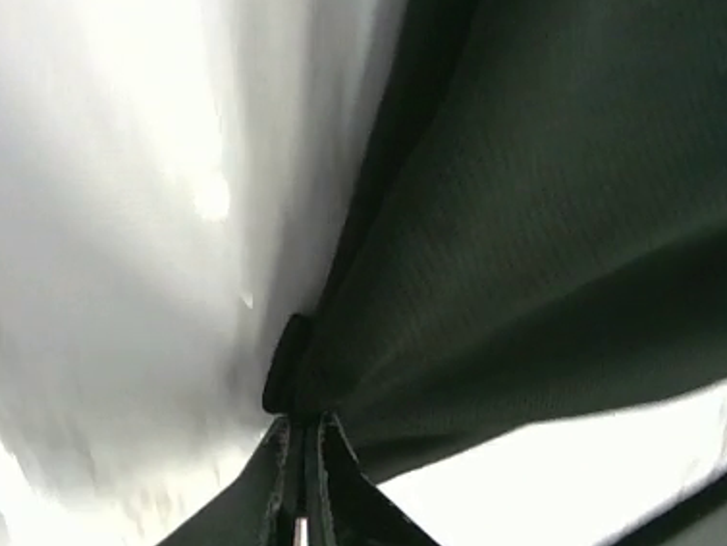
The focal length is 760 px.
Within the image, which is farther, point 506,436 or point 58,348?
point 506,436

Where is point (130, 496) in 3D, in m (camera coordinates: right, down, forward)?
(-0.046, 0.044, 0.143)

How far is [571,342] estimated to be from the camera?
191 millimetres

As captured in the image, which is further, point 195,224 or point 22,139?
point 195,224

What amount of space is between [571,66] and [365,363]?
0.067m

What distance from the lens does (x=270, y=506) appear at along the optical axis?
9.4 cm

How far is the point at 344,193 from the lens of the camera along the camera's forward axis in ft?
0.436

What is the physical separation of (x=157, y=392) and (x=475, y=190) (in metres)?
0.069

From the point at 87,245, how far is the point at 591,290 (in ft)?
0.407

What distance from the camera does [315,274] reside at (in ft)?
0.457

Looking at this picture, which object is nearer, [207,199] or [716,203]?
[207,199]

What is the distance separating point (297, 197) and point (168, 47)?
0.034 meters

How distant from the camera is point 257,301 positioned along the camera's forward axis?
0.443 feet

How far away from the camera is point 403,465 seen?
18.7cm

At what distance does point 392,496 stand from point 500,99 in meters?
0.106

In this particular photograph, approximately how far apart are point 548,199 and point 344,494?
82 mm

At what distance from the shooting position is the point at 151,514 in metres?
0.149

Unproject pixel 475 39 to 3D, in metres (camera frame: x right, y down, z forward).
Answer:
(0.018, -0.039, 0.130)

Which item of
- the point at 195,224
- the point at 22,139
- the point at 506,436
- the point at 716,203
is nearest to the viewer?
the point at 22,139

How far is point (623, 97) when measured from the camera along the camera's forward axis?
15.6 cm

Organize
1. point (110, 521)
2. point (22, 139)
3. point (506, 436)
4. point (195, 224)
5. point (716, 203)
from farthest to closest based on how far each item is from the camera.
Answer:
1. point (506, 436)
2. point (716, 203)
3. point (110, 521)
4. point (195, 224)
5. point (22, 139)

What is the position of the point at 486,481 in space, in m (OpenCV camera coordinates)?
(0.035, 0.060, 0.215)

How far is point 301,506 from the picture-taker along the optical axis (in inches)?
3.78
